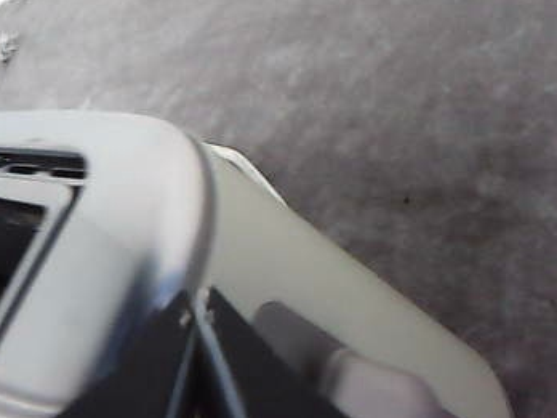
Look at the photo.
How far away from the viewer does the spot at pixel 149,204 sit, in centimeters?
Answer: 16.4 centimeters
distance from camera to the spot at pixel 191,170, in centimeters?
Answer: 16.8 centimeters
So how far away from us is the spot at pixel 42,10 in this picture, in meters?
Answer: 0.875 meters
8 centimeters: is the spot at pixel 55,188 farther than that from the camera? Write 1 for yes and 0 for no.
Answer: 1
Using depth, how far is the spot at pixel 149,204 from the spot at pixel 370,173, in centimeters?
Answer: 23.3 centimeters
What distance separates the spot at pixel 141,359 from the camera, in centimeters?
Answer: 10.0 centimeters
